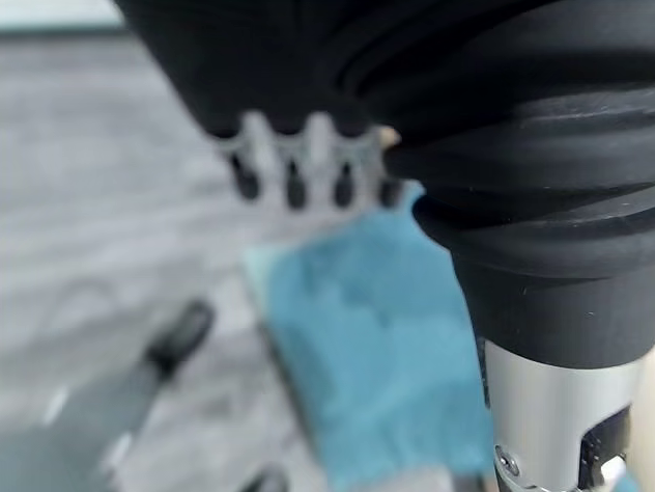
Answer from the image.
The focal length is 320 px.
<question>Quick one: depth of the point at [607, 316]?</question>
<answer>Approximately 7.6 centimeters.</answer>
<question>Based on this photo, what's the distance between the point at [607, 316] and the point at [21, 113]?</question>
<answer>Approximately 94.3 centimeters.</answer>
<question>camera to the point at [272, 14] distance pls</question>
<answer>Approximately 6.8 centimeters.</answer>
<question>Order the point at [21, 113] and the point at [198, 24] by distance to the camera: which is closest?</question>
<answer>The point at [198, 24].</answer>
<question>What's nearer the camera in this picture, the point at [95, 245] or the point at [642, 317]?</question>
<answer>The point at [642, 317].</answer>
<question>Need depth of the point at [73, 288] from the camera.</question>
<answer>Approximately 57.2 centimeters.</answer>
